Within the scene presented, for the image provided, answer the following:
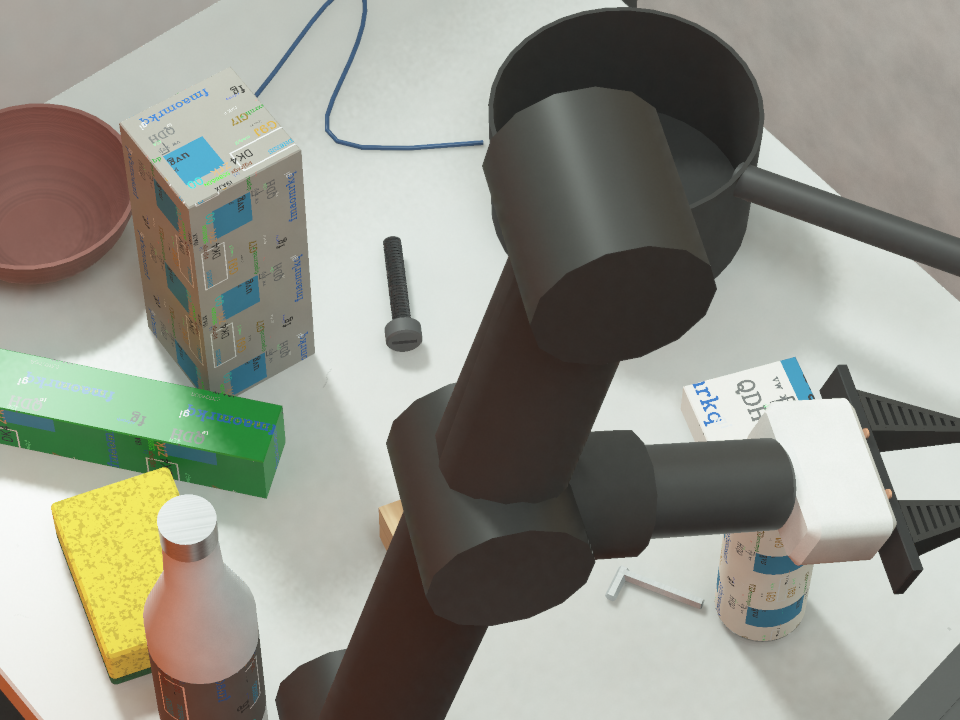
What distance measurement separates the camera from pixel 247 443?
178.4cm

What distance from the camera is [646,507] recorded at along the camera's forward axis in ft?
4.493

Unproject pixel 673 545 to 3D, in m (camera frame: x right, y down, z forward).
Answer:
(0.115, 0.110, 1.793)

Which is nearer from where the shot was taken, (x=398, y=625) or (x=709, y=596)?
(x=398, y=625)

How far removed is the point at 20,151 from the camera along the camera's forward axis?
1.934 m

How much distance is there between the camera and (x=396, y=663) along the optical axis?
144.7 centimetres

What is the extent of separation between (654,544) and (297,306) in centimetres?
25.7

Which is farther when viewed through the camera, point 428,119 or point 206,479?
point 428,119

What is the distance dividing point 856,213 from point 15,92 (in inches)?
27.85

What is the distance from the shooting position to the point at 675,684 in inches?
68.46

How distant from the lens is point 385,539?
70.11 inches

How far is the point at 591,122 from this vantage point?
4.009ft

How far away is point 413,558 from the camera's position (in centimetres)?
139.3

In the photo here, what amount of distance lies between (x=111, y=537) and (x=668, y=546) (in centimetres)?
32.7

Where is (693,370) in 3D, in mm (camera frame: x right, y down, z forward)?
(132, 6, 1866)

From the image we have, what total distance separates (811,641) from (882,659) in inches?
1.65

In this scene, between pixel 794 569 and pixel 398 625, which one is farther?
pixel 794 569
